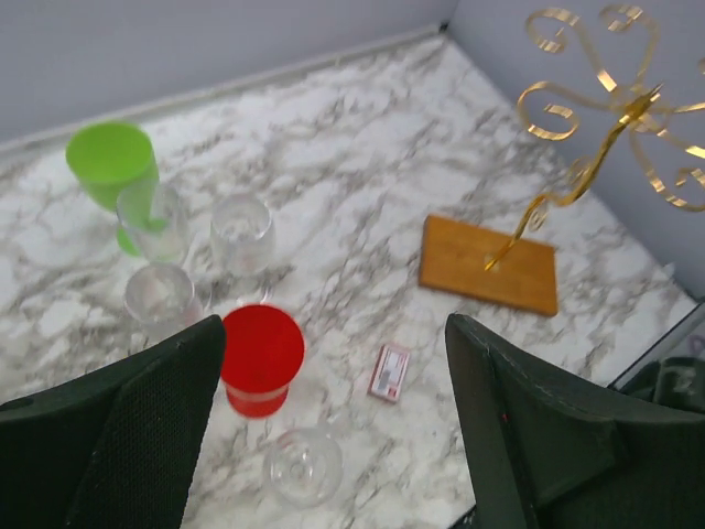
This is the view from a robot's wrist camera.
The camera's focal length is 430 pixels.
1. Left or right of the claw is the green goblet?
For the green goblet, it's left.
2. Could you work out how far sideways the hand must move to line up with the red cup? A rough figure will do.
Just about 74 mm to the left.
